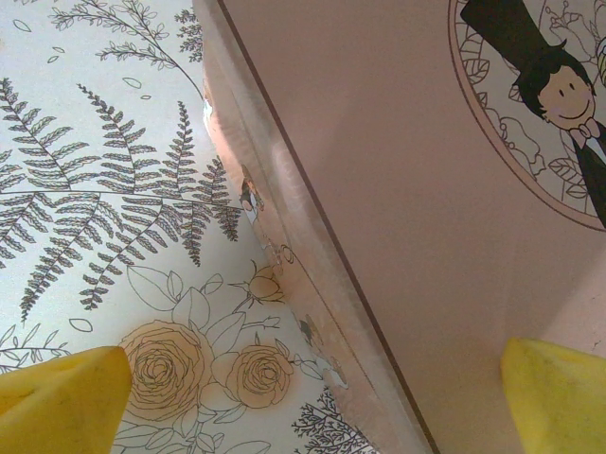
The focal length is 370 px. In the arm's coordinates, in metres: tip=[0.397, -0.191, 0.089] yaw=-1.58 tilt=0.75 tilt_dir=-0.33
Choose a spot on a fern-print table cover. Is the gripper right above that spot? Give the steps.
Fern-print table cover: at (131, 251)
Spot straight below the gripper: (265, 346)
Offset right in the image ≈ -0.058 m
Offset up in the image ≈ 0.039 m
Image right, in the arm's axes = (cos(yaw), sin(yaw)) = (cos(-1.58), sin(-1.58)) = (-0.009, -1.000)
Image up, in the arm's axes = (-sin(yaw), cos(yaw)) = (1.000, -0.009)
Move = offset right × image right + offset up × image up = -0.058 × (-0.009, -1.000) + 0.039 × (1.000, -0.009) = (0.040, 0.058) m
Goal = tip + move = (0.397, -0.191) + (0.040, 0.058) = (0.437, -0.133) m
Length of the move = √(0.040² + 0.058²) = 0.070 m
Lined up (within 0.02 m)? 0.070 ≥ 0.02, so no
